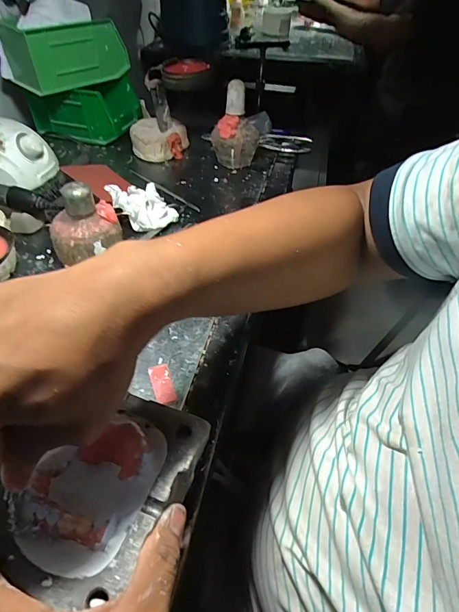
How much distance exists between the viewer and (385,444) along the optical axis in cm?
28.0

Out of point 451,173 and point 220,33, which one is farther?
point 220,33

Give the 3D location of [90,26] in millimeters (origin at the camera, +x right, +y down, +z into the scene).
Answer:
(-209, -419, 582)

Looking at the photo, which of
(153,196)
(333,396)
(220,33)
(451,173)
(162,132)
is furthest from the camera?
(220,33)

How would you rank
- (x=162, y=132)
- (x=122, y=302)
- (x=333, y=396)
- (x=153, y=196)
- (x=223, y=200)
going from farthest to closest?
1. (x=162, y=132)
2. (x=223, y=200)
3. (x=153, y=196)
4. (x=333, y=396)
5. (x=122, y=302)

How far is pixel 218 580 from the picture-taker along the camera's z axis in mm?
361

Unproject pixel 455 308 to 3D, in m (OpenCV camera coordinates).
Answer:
(0.148, 0.002, 0.255)

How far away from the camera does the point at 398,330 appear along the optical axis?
3.925 ft

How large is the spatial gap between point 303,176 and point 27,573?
3.018 feet

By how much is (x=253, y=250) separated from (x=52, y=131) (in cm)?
59.6

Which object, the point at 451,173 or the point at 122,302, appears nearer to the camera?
the point at 122,302

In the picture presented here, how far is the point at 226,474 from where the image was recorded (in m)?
0.398

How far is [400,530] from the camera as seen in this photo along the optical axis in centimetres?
25.0

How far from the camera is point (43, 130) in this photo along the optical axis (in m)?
0.680

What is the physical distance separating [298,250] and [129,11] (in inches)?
43.22

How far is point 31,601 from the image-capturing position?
0.185 m

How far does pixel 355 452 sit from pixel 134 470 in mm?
162

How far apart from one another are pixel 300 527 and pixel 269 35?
1356 millimetres

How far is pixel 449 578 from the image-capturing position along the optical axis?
207mm

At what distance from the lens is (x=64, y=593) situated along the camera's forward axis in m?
0.203

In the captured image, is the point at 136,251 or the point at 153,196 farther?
the point at 153,196

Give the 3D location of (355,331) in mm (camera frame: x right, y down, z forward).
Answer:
(434, 89, 1343)

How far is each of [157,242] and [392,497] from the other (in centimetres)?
22.9
